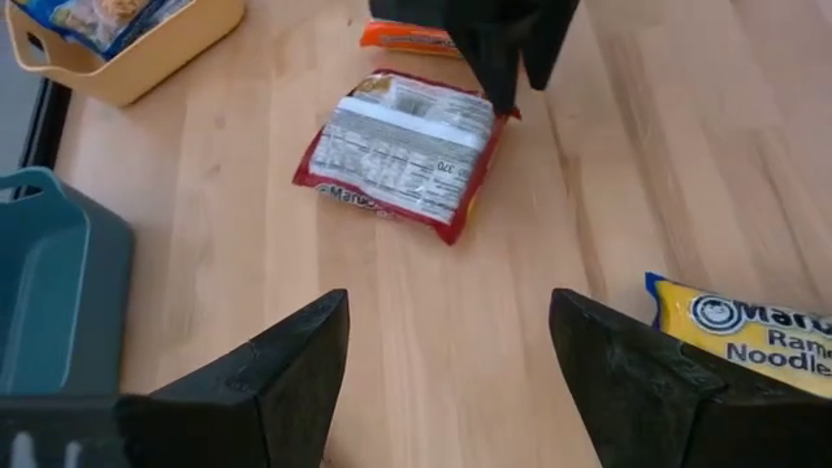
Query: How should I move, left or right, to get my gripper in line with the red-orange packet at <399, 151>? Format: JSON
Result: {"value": "left"}
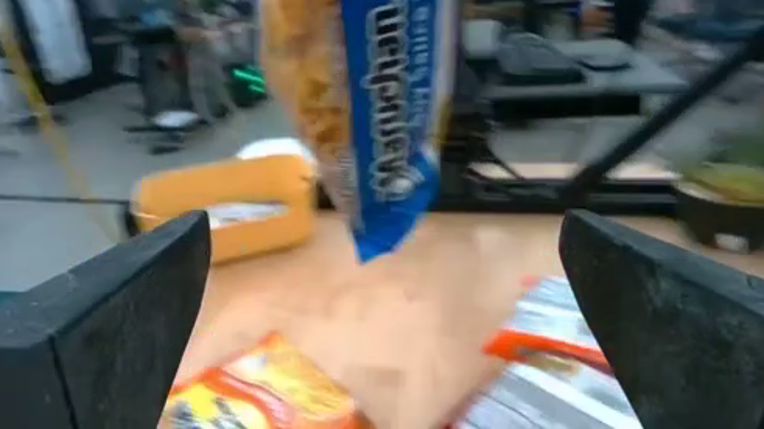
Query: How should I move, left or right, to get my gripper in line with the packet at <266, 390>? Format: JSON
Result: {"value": "left"}
